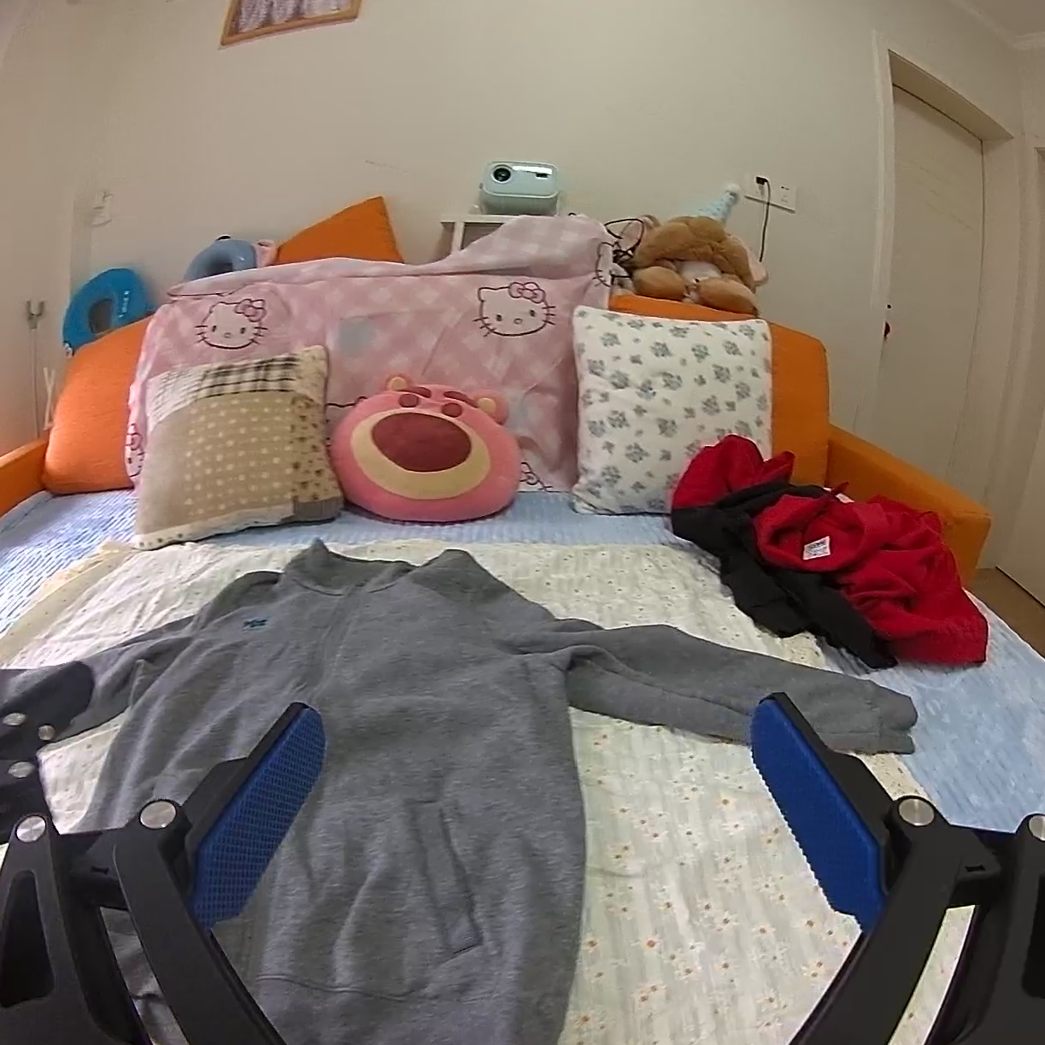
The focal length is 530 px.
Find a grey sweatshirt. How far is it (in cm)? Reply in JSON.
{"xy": [405, 938], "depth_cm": 26.1}
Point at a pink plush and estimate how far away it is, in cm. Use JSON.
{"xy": [414, 452], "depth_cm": 85.2}
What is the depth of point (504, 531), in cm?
88.0
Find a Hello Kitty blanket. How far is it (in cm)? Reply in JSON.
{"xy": [477, 321], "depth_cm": 99.5}
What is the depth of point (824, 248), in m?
1.21
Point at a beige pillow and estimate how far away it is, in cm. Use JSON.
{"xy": [239, 433], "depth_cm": 77.8}
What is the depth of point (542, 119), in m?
1.03
